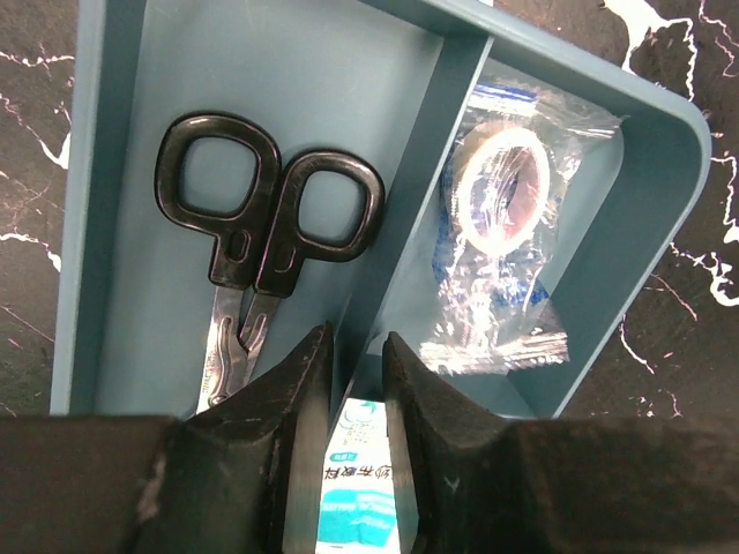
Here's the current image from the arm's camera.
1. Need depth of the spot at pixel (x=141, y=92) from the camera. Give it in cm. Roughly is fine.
That's 11cm.
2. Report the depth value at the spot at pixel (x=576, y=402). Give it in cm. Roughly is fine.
I'd estimate 20cm.
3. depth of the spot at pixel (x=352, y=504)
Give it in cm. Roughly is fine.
Roughly 19cm.
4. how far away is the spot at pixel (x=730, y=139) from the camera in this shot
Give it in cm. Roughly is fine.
That's 15cm.
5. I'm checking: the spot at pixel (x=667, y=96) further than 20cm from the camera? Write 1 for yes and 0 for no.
0
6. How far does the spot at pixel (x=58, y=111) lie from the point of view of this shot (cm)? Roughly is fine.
11cm, roughly.
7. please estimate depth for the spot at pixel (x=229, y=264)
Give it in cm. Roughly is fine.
About 13cm.
